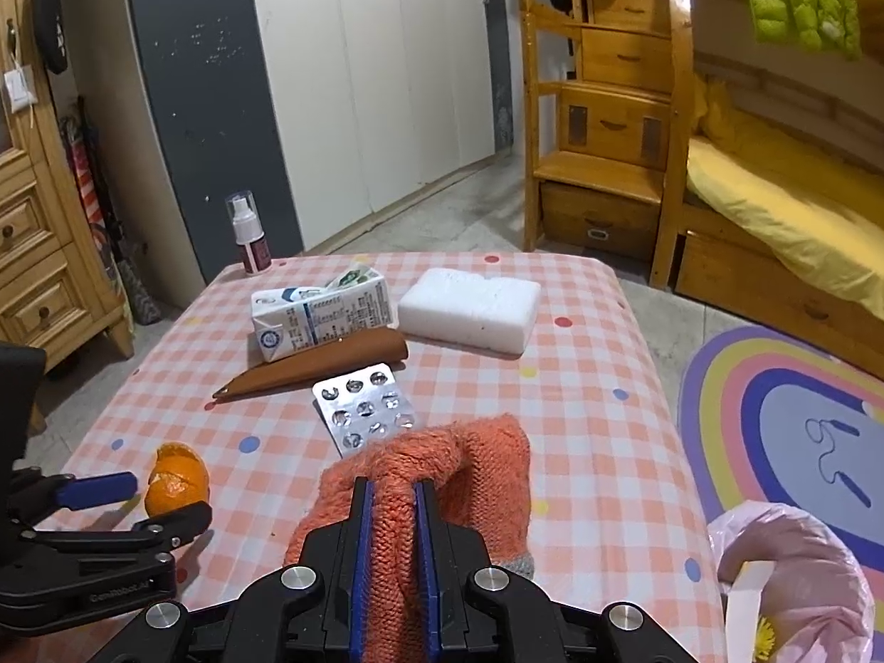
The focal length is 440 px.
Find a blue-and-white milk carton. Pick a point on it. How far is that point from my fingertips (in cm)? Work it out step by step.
Where the fingertips would meet: at (396, 507), depth ≈ 12.9 cm
Blue-and-white milk carton: at (320, 315), depth ≈ 32.1 cm
Ahead = object depth − fingertip depth = 32.1 − 12.9 = 19.2 cm
Right of the fingertips ≈ -5.5 cm
Down from the fingertips ≈ -8.9 cm
Straight-line distance = √(ahead² + right² + down²) = √(19.2² + (-5.5)² + (-8.9)²) = 21.9 cm
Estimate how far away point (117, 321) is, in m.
1.086
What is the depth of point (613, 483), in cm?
22.1
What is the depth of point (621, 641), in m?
0.056
